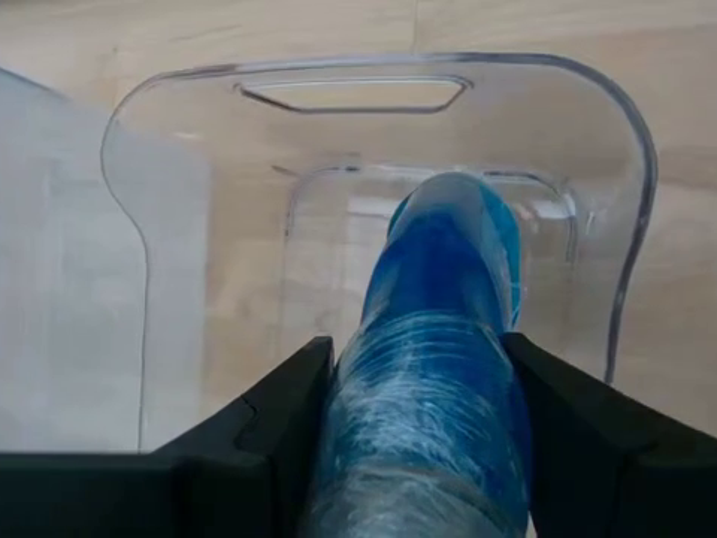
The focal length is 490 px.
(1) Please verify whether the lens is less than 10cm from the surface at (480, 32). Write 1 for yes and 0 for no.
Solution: 0
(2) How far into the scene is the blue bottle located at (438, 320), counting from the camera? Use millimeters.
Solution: 84mm
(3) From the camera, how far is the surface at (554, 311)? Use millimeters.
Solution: 210mm
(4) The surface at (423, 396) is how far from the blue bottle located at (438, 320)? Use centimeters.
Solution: 1.6cm
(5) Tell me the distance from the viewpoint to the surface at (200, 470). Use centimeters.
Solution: 4.1cm
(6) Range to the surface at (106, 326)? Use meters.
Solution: 0.318m
